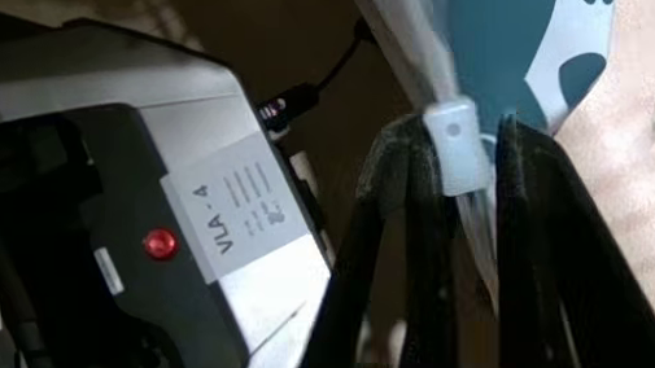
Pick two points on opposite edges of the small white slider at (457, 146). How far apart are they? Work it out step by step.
Actual size ≈ 1.3 cm
Edges: (445, 101), (471, 192)
Size in pixels = √((471 − 445)² + (192 − 101)²) = 95 px
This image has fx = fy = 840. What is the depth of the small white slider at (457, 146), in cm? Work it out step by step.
Depth = focal length × actual size / size in pixels = 840 × 1.3 / 95 = 11.5 cm
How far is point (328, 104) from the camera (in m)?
1.002
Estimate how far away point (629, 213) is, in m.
0.218
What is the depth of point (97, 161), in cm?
73.7
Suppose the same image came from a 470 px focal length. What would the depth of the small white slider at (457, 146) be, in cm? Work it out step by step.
Depth = focal length × actual size / size in pixels = 470 × 1.3 / 95 = 6.4 cm
